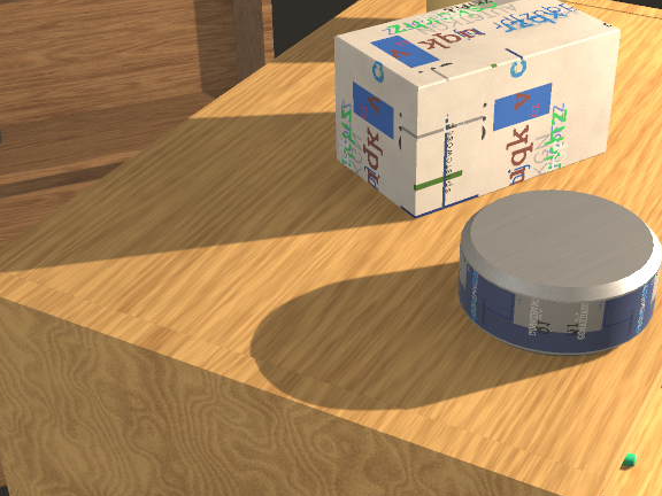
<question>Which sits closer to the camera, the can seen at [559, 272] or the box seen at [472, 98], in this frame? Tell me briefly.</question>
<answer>The can is in front.</answer>
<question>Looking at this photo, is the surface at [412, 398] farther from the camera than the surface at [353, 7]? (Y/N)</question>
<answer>N</answer>
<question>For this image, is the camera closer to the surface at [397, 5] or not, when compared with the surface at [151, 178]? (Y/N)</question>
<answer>N</answer>
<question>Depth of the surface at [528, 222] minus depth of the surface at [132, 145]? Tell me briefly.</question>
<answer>Around -1.460 metres, I think.</answer>
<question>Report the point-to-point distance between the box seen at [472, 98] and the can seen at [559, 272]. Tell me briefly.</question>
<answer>They're about 0.120 metres apart.</answer>
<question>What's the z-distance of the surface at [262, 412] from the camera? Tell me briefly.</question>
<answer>The surface at [262, 412] sits about 0.477 metres away.</answer>
